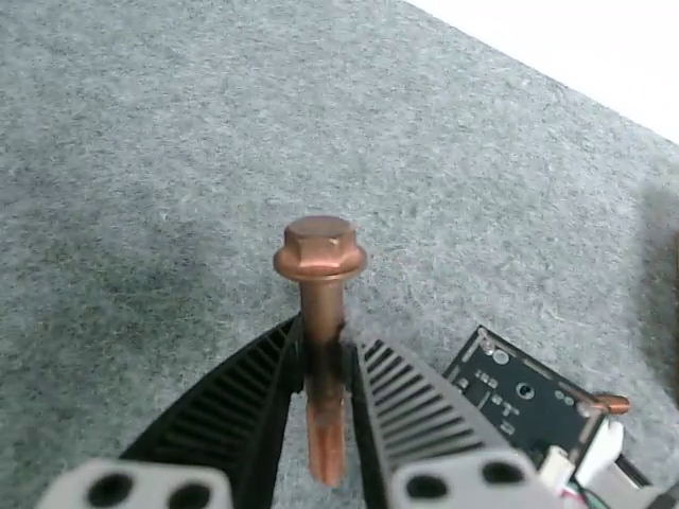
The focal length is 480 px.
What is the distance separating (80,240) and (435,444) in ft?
0.776

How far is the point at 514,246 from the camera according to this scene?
31.3 centimetres

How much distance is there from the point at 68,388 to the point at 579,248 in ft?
1.022

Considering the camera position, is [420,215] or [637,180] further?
[637,180]

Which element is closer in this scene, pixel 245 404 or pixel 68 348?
pixel 245 404

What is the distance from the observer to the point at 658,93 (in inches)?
15.84

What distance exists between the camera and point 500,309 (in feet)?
0.932

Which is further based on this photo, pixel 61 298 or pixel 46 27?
pixel 46 27

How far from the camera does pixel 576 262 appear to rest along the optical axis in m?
0.317

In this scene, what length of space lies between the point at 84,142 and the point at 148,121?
0.041 m

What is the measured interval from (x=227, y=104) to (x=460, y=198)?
0.174 meters

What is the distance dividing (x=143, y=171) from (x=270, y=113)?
0.318 ft

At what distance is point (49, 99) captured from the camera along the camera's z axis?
0.305 metres

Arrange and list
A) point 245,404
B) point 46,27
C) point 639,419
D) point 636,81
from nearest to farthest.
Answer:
point 245,404, point 639,419, point 46,27, point 636,81

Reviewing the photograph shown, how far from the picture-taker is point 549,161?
14.49 inches

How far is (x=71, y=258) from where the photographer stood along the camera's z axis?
0.820ft

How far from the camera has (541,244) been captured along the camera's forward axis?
319 millimetres

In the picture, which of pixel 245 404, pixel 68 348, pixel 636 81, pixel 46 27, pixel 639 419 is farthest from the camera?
pixel 636 81

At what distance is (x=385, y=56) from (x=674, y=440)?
33.4 centimetres

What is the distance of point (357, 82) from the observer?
1.228 feet

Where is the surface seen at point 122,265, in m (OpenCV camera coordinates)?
(-0.114, 0.006, 0.253)

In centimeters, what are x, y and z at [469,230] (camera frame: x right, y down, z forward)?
(8.5, -1.6, 31.3)

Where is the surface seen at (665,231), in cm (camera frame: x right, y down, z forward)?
(24.0, -1.7, 35.3)
